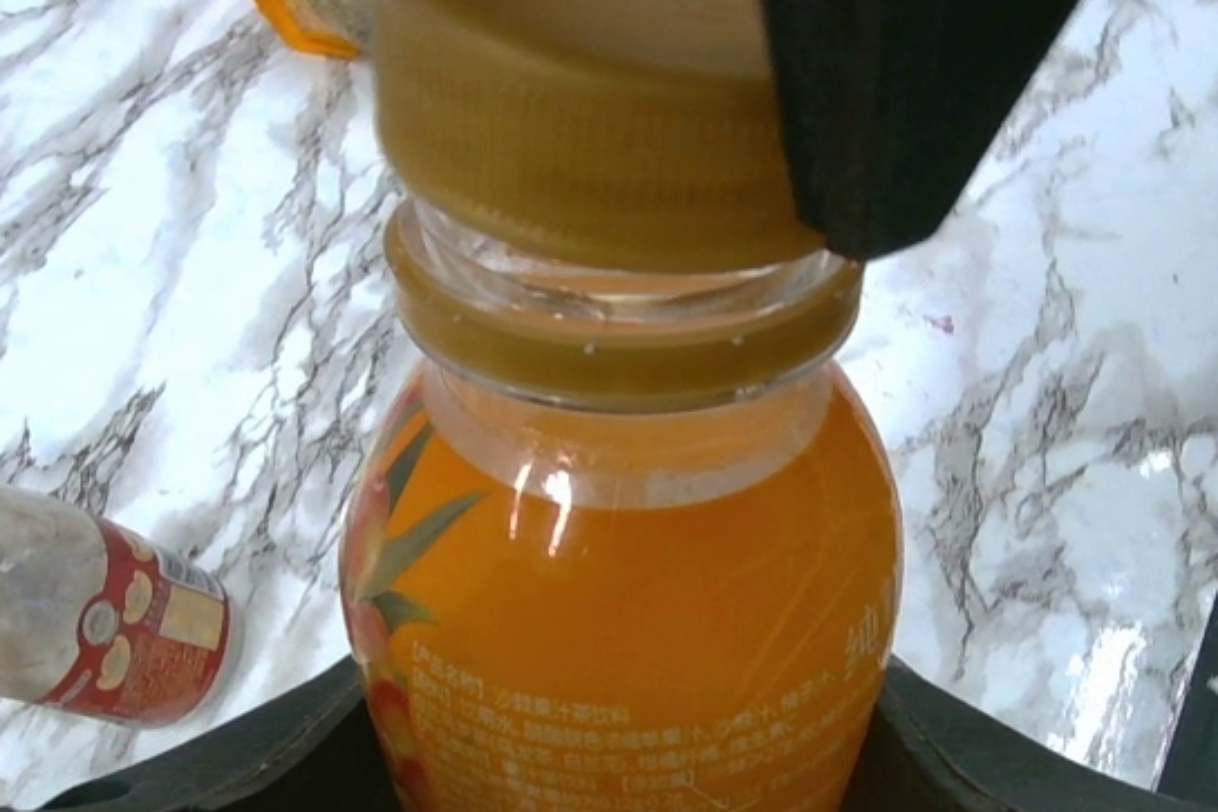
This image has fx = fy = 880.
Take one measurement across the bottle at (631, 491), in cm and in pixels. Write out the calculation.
Physical span ≈ 5.3 cm
Opposite edges: (357, 491), (894, 491)
Span in pixels = 894 - 357 = 537 px
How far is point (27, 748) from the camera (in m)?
0.293
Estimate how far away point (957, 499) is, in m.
0.285
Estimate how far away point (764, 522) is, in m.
0.074
